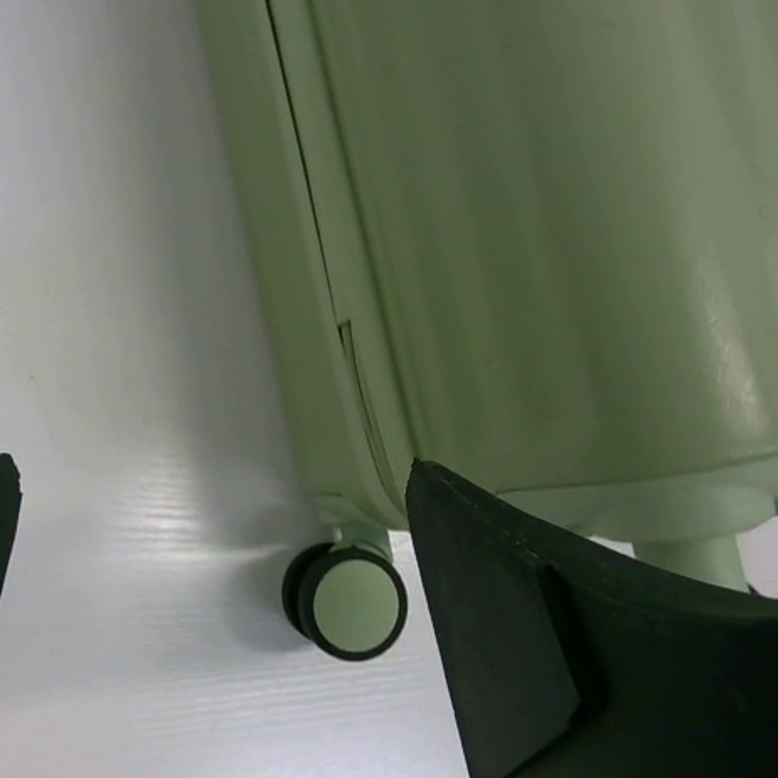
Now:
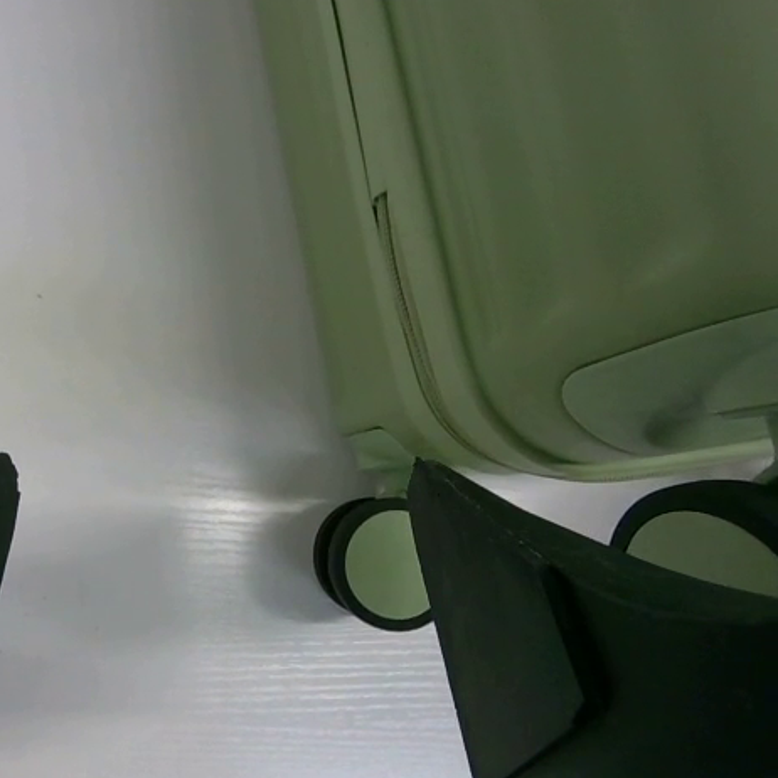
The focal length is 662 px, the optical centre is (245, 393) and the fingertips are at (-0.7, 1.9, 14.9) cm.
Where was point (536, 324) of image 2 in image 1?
[473, 450]
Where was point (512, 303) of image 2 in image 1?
[455, 430]
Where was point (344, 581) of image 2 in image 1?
[311, 616]
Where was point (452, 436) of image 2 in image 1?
[402, 515]
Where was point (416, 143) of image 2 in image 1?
[376, 288]
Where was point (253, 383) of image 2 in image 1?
[222, 443]
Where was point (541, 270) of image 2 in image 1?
[477, 412]
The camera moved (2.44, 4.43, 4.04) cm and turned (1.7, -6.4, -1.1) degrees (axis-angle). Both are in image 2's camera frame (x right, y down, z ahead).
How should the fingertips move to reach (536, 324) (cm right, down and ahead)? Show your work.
Match in image 1: (473, 450)
Lens distortion: small
With the camera's turn undone = (473, 450) rotated by (-1.7, 6.4, 1.1) degrees = (559, 478)
Parallax in y = 478 - 324 = 154 px
Pixels from centre = 478 - 393 = 85 px
Depth = (focal length · move down - pixels from centre · move ahead) / parallax = (662 · 4.43 - 85 · 4.04) / 154 = (2932.66 - 343.4) / 154 = 2589.26 / 154 = 16.8 cm
Right of the camera = (x - centre x) · depth / focal length = (536 - 245) · 16.8 / 662 = 7.4 cm
Down from the camera = (y - centre y) · depth / focal length = (324 - 393) · 16.8 / 662 = -1.8 cm
From the fingertips = (right, down, depth) - fingertips = (7.4, -1.8, 16.8) - (-0.7, 1.9, 14.9) = (8.1, -3.7, 1.9) cm
Would the fingertips close on that exact spot? no
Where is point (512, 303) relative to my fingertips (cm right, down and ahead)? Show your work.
Match in image 1: (455, 430)
Lens distortion: small
With the camera's turn undone = (455, 430) rotated by (-1.7, 6.4, 1.1) degrees = (539, 457)
Parallax in y = 457 - 303 = 154 px
Pixels from centre = 457 - 393 = 64 px
Depth = (focal length · move down - pixels from centre · move ahead) / parallax = (662 · 4.43 - 64 · 4.04) / 154 = (2932.66 - 258.56) / 154 = 2674.1 / 154 = 17.4 cm
Right of the camera = (x - centre x) · depth / focal length = (512 - 245) · 17.4 / 662 = 7.0 cm
Down from the camera = (y - centre y) · depth / focal length = (303 - 393) · 17.4 / 662 = -2.4 cm
From the fingertips = (right, down, depth) - fingertips = (7.0, -2.4, 17.4) - (-0.7, 1.9, 14.9) = (7.7, -4.3, 2.5) cm
Would the fingertips close on that exact spot? no
